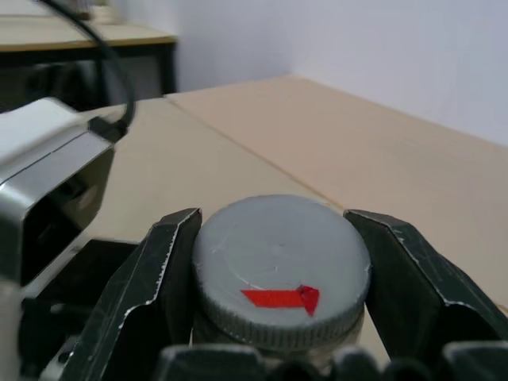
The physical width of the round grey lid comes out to 4.3 cm.
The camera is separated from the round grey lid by 7.6 cm.
